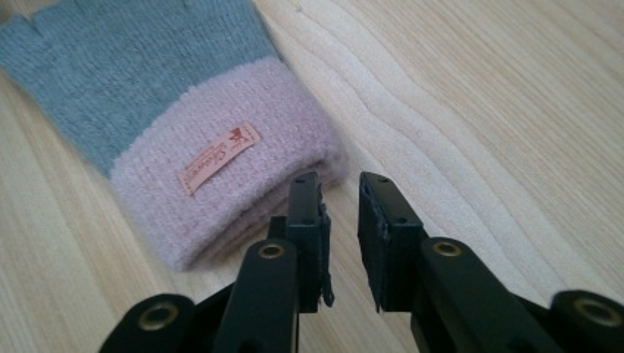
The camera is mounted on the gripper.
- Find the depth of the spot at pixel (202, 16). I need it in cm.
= 16.1
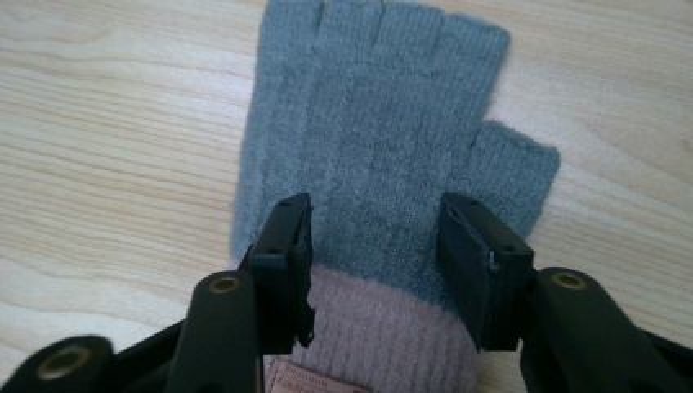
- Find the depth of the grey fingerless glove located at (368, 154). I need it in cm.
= 11.0
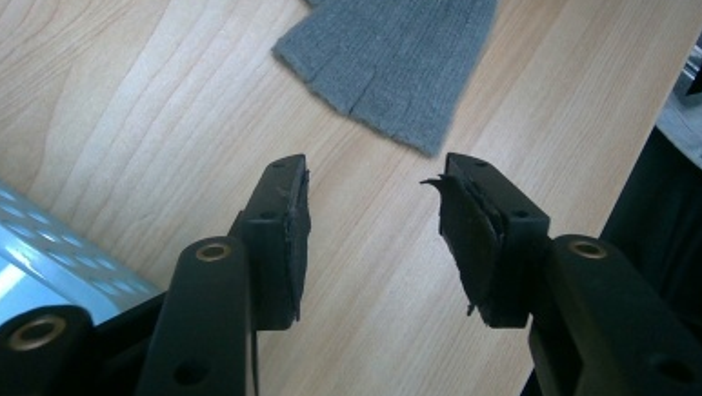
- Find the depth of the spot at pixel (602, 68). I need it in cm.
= 23.0
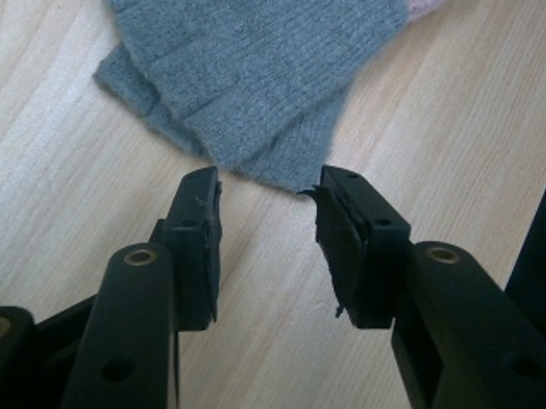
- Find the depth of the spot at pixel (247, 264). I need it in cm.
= 14.4
